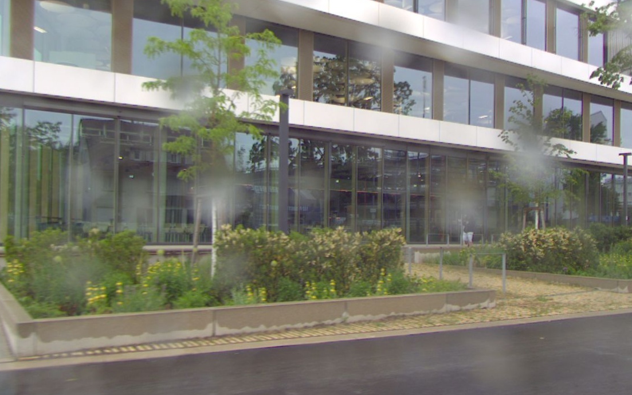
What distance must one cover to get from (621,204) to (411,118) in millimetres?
10753

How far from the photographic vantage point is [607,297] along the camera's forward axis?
10512 millimetres

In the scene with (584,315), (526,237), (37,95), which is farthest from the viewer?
(37,95)

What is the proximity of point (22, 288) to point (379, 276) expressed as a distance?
6144 mm

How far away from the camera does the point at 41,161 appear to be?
2918cm

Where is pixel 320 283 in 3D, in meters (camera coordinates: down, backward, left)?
(1.31, -8.89, -0.06)

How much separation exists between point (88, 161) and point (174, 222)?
10.1 meters

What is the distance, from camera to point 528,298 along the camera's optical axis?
1013 centimetres

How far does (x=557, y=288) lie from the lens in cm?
1193

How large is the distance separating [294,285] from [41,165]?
987 inches

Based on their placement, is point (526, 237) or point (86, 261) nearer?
point (86, 261)

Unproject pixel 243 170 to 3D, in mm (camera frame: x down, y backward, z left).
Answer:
(-1621, -35273, 4574)

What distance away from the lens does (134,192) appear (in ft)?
182

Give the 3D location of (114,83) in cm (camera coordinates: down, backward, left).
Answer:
(-398, -2064, 739)

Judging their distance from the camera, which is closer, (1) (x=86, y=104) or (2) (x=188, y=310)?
(2) (x=188, y=310)

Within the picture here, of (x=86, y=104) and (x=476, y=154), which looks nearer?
(x=86, y=104)

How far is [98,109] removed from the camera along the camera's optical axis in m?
20.7

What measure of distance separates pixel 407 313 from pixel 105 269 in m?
4.63

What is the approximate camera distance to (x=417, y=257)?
1726cm

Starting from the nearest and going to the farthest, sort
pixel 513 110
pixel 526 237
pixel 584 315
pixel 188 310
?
pixel 188 310
pixel 584 315
pixel 526 237
pixel 513 110

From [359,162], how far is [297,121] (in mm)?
16511

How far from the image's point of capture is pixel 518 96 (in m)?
18.3

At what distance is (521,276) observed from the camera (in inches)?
531
